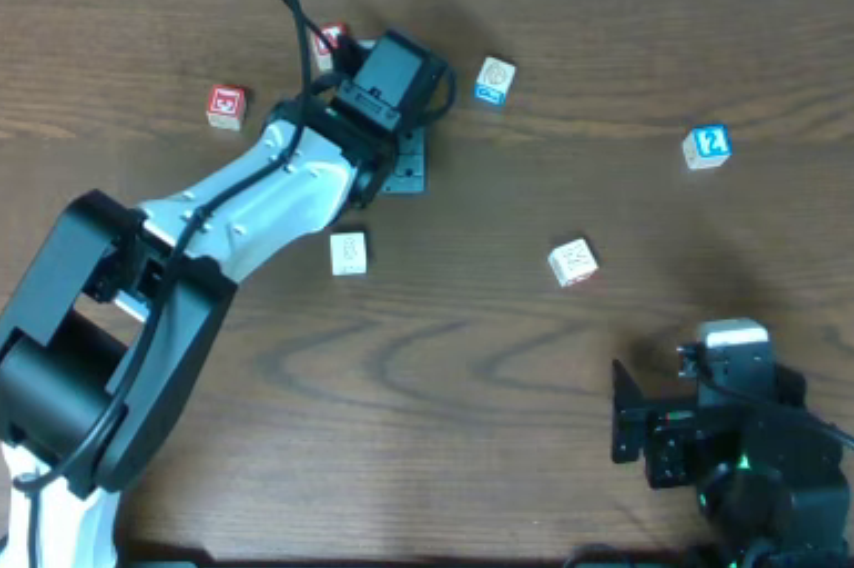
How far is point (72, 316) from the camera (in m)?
0.527
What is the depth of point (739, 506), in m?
0.633
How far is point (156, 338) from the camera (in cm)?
48.3
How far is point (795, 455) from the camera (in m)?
0.601
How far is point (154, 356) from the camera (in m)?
0.483
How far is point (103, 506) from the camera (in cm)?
60.8
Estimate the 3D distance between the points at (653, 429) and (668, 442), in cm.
1.7
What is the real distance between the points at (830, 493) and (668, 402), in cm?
16.0
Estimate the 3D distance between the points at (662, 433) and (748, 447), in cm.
11.3
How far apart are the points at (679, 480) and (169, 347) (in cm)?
44.3
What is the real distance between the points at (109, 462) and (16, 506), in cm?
13.8
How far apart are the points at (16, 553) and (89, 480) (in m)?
0.168
